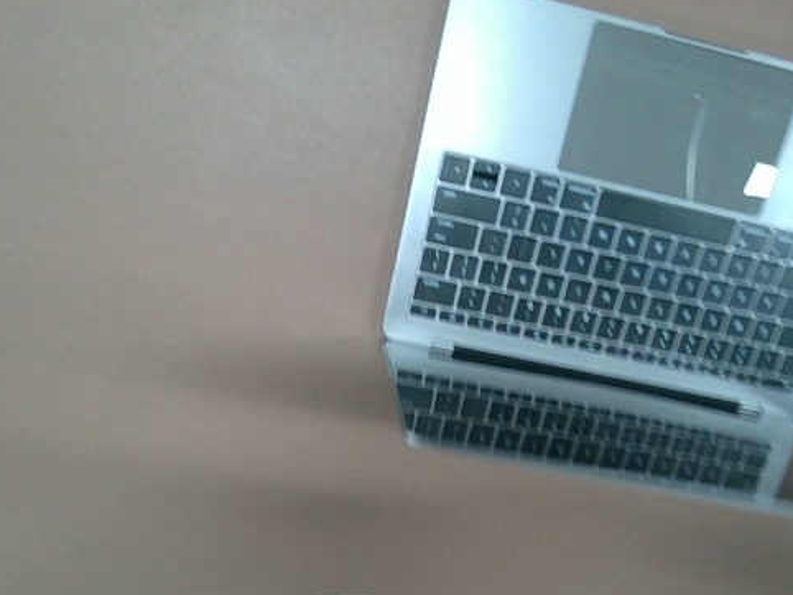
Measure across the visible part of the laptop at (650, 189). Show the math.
Physical size ≈ 21.8 cm
Endpoints: (600, 393), (688, 39)
Size in pixels = sqrt((688 - 600)^2 + (393 - 39)^2) = 365 px
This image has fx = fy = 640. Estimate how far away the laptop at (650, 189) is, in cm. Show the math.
Distance = focal length * physical size / size in pixels = 640 * 21.8 / 365 = 38.2 cm
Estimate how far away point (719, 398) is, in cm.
43.5
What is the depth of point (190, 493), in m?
0.44
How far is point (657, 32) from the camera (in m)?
0.37
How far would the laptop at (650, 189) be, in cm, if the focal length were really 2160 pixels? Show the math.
Distance = focal length * physical size / size in pixels = 2160 * 21.8 / 365 = 129.0 cm
